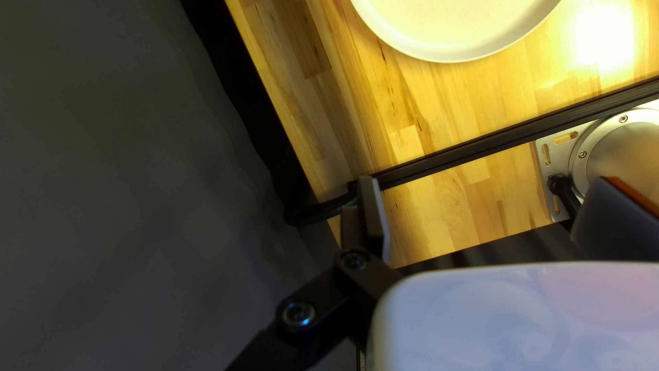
* **distance camera to pixel x=577, y=185:** 46.0 cm
* **dist pixel x=577, y=185 to pixel x=655, y=150:** 11.0 cm
* **pixel x=49, y=198 distance from pixel x=623, y=313:** 36.5 cm
* **camera range to pixel x=263, y=289:** 50.3 cm
* **pixel x=655, y=150 z-depth:** 35.4 cm
